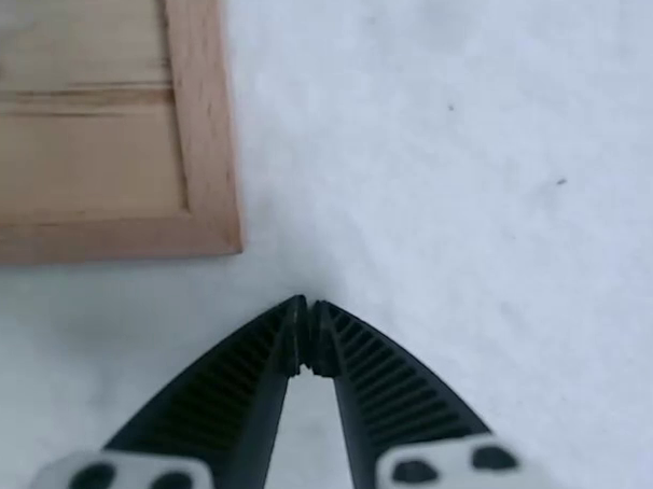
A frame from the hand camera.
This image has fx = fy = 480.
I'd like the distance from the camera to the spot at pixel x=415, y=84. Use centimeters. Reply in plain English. Roughly 10.9 centimetres.
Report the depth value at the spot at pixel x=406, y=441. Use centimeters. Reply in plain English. Around 8.1 centimetres.
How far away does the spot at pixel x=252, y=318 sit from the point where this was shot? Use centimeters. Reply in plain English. Approximately 12.5 centimetres.
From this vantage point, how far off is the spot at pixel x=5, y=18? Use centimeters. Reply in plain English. 9.9 centimetres from the camera.
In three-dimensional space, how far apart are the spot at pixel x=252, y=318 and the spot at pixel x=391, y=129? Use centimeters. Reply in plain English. 5.8 centimetres or so.
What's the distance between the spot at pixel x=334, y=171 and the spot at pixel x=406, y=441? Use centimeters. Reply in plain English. Estimated: 6.1 centimetres.
